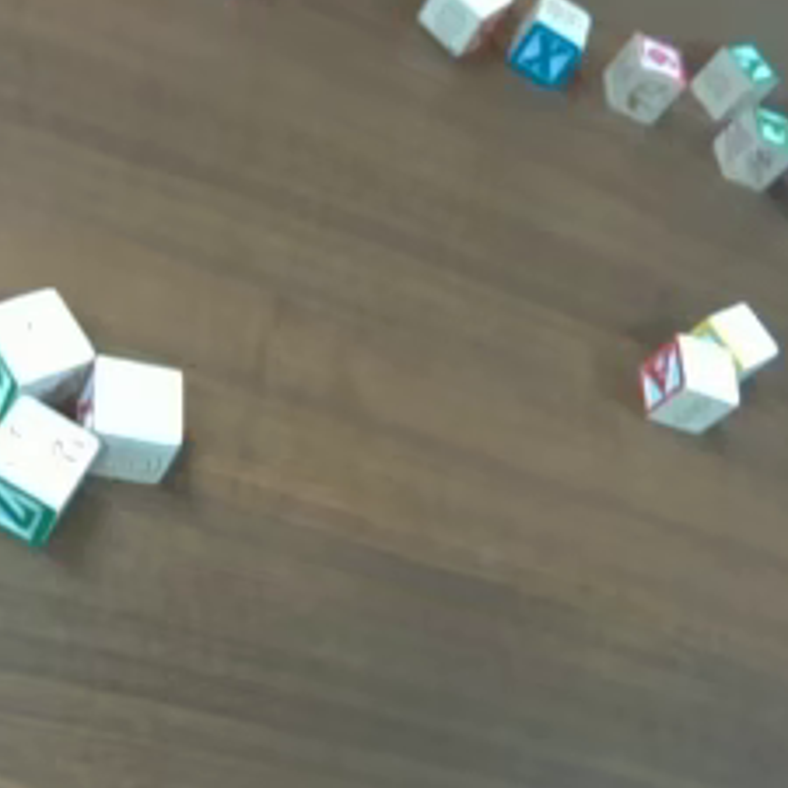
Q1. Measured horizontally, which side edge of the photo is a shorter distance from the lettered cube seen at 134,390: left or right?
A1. left

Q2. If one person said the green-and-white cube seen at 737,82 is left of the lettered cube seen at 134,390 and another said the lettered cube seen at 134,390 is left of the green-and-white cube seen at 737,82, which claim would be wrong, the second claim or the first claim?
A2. the first claim

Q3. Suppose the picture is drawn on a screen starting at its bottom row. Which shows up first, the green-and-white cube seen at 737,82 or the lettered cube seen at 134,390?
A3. the lettered cube

